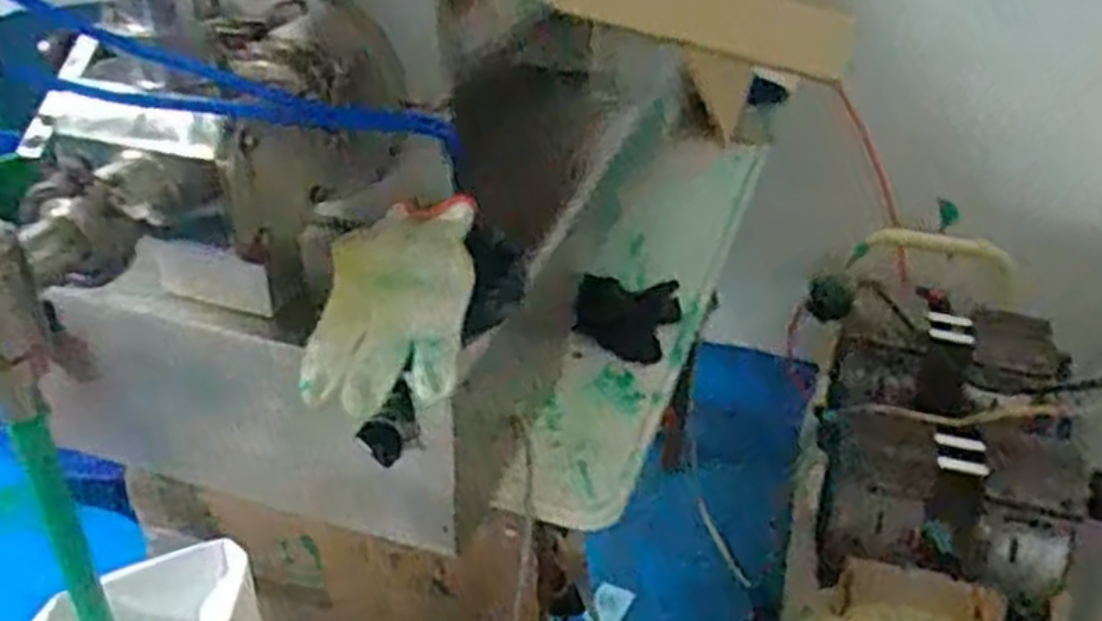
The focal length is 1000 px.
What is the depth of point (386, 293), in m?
0.58
